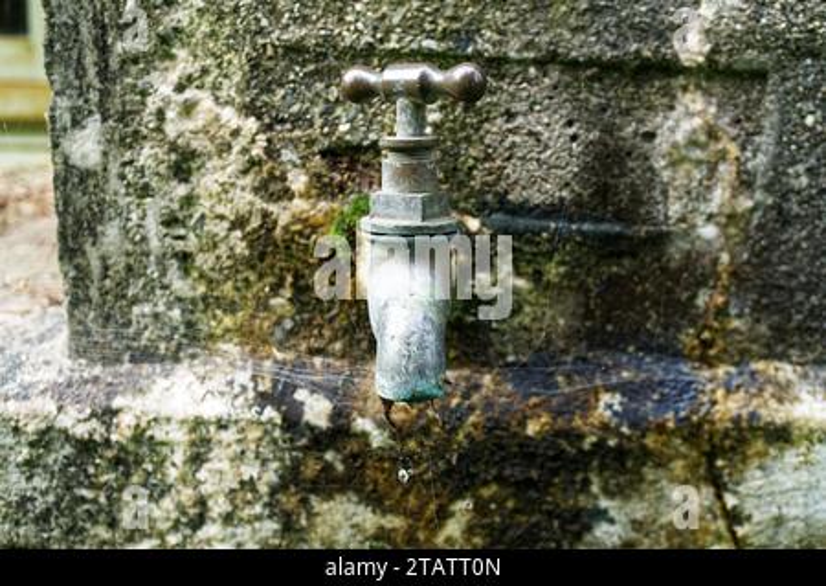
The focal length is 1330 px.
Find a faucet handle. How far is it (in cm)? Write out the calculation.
Pixel: (415, 83)
Edges: (342, 83), (487, 81)
Size in the image = √((487 − 342)² + (83 − 81)²) = 145 px
Actual size ≈ 5.5 cm
Depth = focal length × actual size / size in the image = 1330 × 5.5 / 145 = 50.4 cm
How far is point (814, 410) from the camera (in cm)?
59.2
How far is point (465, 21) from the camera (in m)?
0.575
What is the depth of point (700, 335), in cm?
60.5
